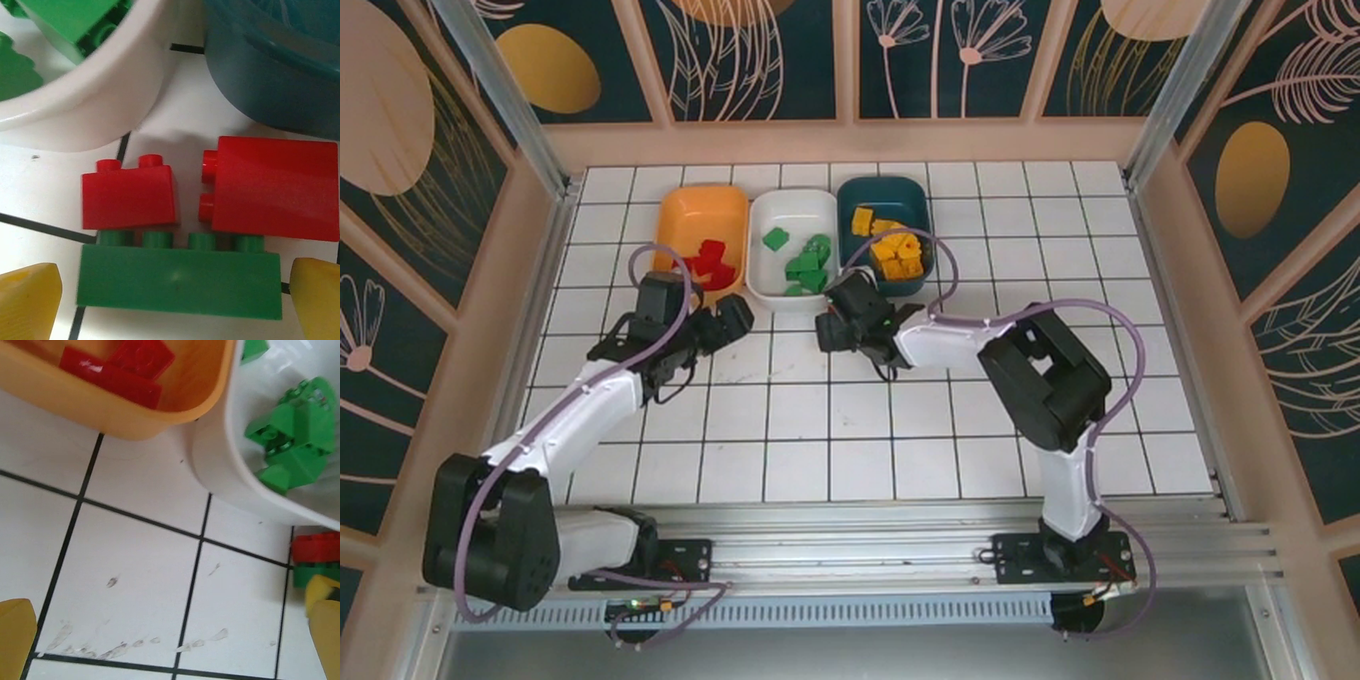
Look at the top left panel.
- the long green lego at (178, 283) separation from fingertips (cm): 0.7
